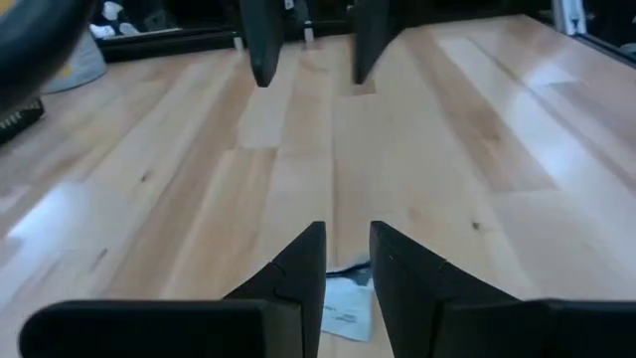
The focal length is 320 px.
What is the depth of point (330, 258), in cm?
17.0
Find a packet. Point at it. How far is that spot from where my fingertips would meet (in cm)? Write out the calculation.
Where the fingertips would meet: at (349, 238), depth ≈ 11.0 cm
Packet: at (347, 304), depth ≈ 14.6 cm
Ahead = object depth - fingertip depth = 14.6 - 11.0 = 3.6 cm
Right of the fingertips ≈ 0.2 cm
Down from the fingertips ≈ 3.7 cm
Straight-line distance = sqrt(ahead^2 + right^2 + down^2) = sqrt(3.6^2 + 0.2^2 + 3.7^2) = 5.2 cm
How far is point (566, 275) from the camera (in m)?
0.14
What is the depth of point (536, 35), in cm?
38.5
